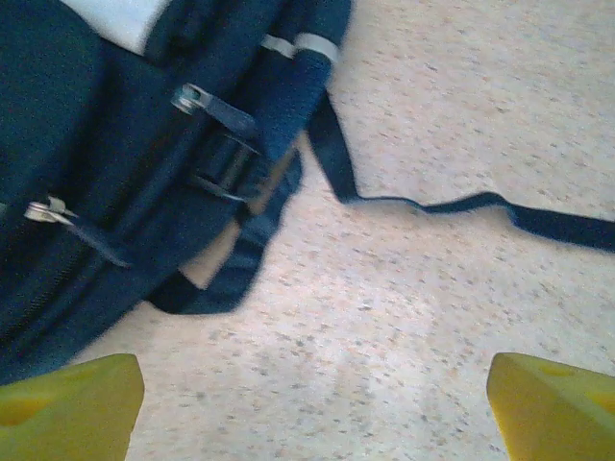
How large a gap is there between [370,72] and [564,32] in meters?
0.167

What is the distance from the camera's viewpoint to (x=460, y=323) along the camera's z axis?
219 millimetres

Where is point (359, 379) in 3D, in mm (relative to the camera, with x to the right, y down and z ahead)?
(28, 80, 205)

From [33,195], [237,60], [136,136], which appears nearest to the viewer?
[33,195]

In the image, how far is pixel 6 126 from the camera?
0.485ft

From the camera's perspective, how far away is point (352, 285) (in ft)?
0.728

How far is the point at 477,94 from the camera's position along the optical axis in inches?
10.73

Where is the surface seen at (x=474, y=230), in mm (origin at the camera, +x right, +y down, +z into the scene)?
(105, -3, 238)

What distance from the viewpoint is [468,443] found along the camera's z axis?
0.651 ft

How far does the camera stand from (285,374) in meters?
0.204

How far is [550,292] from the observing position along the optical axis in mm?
228

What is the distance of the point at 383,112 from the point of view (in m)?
0.262

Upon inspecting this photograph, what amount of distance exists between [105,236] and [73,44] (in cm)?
8.5

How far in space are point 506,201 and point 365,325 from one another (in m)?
0.122

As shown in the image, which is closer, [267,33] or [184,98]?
[184,98]

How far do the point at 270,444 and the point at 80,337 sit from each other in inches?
4.21

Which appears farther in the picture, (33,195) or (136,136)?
(136,136)

